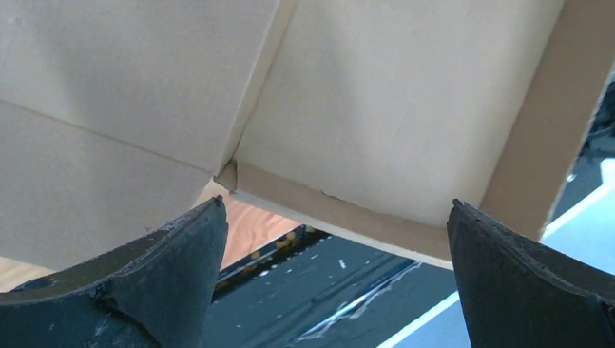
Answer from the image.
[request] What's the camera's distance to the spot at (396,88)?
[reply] The depth is 28.4 centimetres.
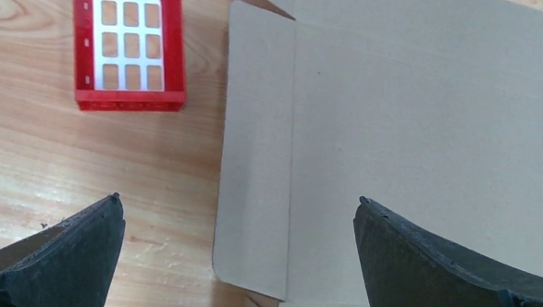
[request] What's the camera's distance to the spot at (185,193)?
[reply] The depth is 26.8 centimetres.
